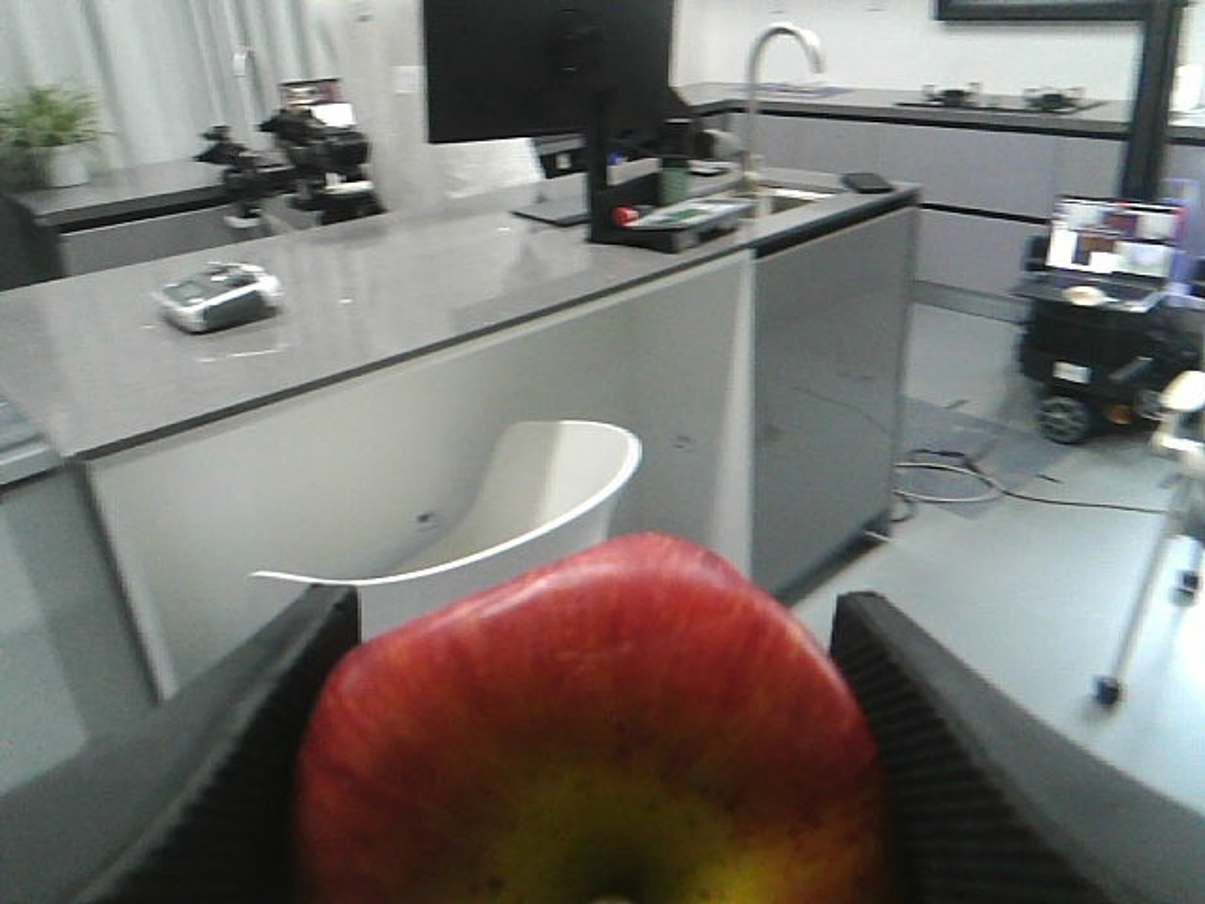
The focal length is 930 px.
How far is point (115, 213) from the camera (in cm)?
289.9
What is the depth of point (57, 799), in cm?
7.0
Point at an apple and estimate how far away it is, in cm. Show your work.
Position in the image: (594, 724)
Opposite edges: (311, 718), (861, 718)
Span in pixels = 861 - 311 = 550 px
Physical span ~ 5.7 cm
Distance from the camera = focal length * physical span / span in pixels = 930 * 5.7 / 550 = 9.6 cm
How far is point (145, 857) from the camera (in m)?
0.064
